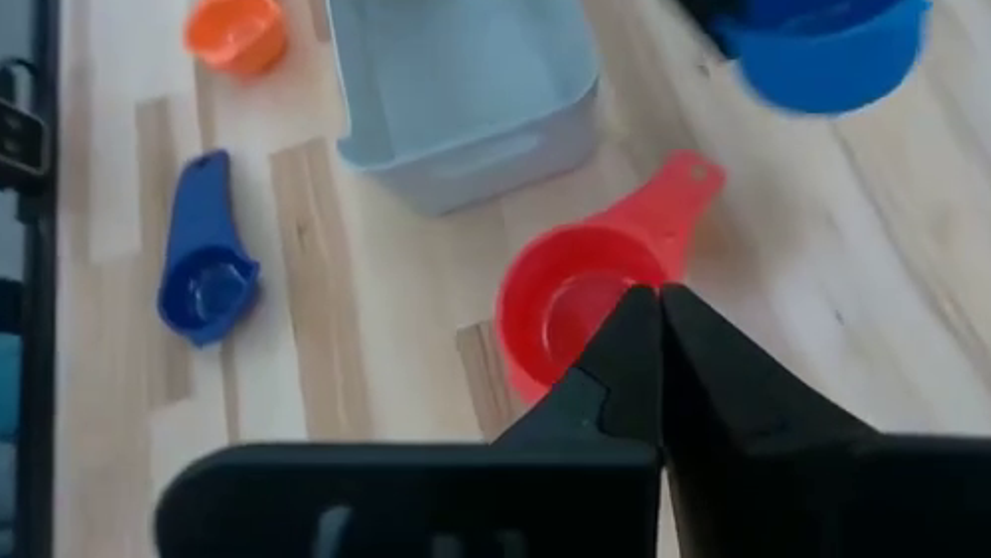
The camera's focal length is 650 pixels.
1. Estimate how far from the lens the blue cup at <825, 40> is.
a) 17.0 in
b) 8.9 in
b) 8.9 in
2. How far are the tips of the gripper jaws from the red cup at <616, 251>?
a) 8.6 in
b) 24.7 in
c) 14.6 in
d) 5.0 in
a) 8.6 in
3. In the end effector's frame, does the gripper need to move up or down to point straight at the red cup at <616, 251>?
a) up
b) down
b) down
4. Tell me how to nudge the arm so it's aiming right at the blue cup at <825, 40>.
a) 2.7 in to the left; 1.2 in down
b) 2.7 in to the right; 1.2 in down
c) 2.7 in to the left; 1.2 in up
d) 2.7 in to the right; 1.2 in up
d) 2.7 in to the right; 1.2 in up
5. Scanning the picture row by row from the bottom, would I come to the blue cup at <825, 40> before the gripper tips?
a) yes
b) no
b) no
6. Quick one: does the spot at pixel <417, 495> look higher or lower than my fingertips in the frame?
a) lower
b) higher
a) lower
